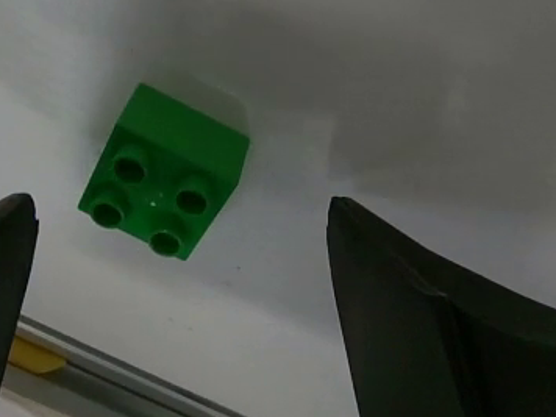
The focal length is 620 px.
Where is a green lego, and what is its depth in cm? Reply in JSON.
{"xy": [166, 175], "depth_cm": 14.3}
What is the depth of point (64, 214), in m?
0.185
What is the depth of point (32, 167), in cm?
17.7
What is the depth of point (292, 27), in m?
0.137
